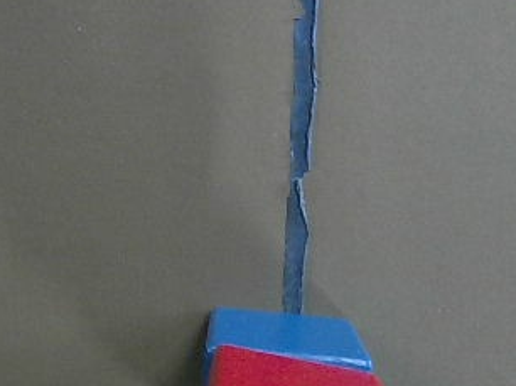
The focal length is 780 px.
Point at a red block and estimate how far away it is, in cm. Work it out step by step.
Pixel: (248, 378)
Endpoints: (211, 376), (377, 378)
Apparent size = sqrt((377 - 211)^2 + (378 - 376)^2) = 166 px
True size ≈ 4.8 cm
Depth = focal length * true size / apparent size = 780 * 4.8 / 166 = 22.6 cm
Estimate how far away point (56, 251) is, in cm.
28.1
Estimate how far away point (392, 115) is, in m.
0.280
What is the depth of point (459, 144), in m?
0.281
